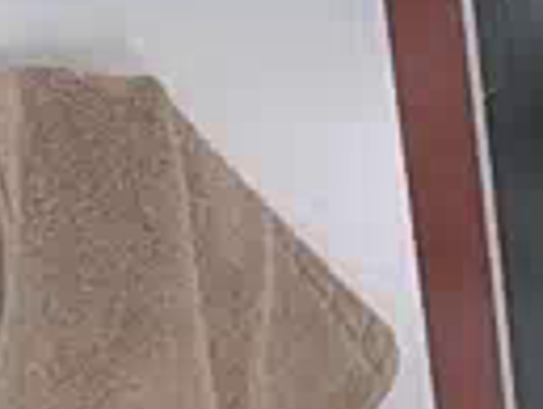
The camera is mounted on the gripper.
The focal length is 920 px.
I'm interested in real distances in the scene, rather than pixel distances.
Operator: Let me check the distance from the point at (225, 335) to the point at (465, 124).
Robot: approx. 105.6 in
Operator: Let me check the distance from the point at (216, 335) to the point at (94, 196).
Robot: approx. 3.4 in
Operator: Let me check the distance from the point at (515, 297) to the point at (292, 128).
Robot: approx. 123.9 in
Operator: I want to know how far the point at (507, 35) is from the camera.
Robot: approx. 130.6 in
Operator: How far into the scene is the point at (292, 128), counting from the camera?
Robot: approx. 16.5 in
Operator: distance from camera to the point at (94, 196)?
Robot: approx. 11.3 in
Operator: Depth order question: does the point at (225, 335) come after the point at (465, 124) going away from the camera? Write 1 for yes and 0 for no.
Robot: 0
